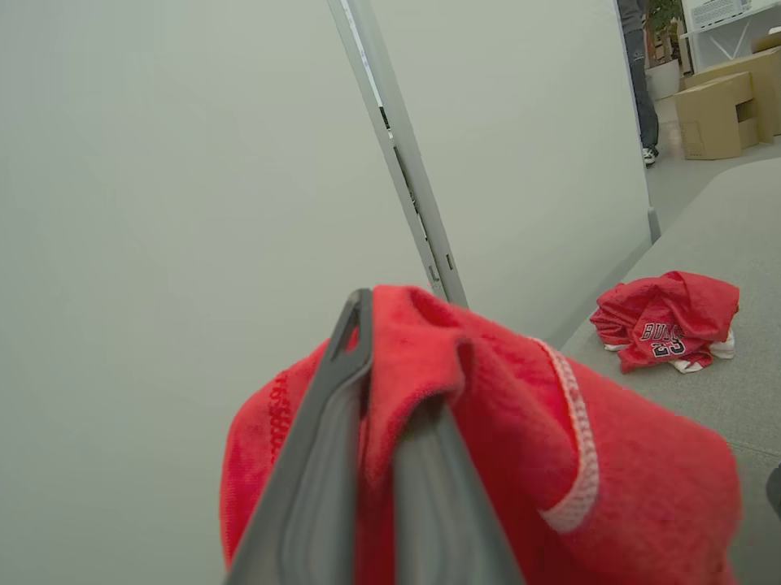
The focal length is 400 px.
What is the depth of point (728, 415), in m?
0.437
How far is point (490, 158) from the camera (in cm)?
88.3
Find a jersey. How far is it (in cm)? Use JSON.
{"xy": [667, 322], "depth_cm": 52.0}
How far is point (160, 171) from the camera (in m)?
0.513
